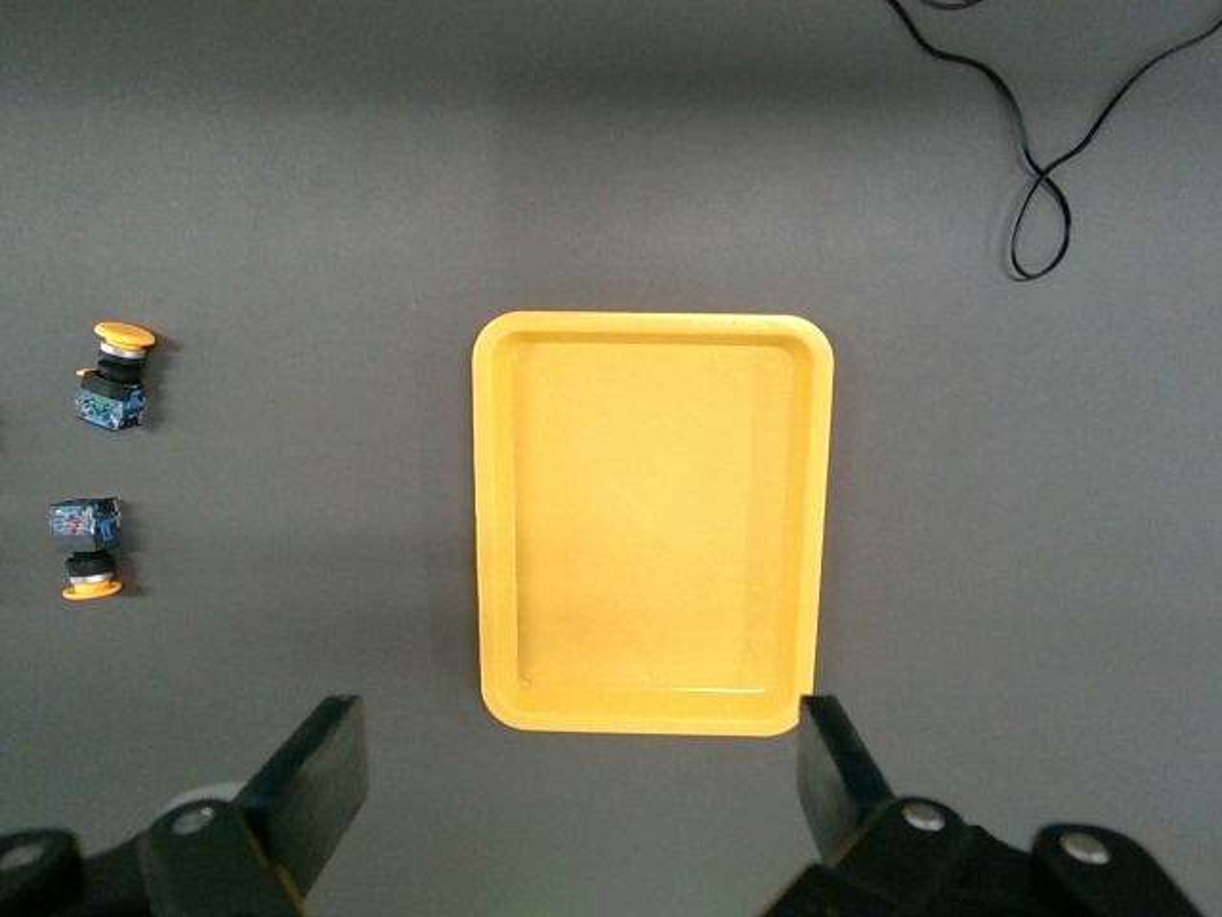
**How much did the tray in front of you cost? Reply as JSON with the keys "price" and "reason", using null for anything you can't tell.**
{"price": null, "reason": "The photo doesn't show what the tray cost."}

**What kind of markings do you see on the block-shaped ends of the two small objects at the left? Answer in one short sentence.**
They have a busy, mottled pattern of blue, black and white.

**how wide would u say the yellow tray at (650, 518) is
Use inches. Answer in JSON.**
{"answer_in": 10.4}

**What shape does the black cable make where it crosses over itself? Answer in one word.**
Loop

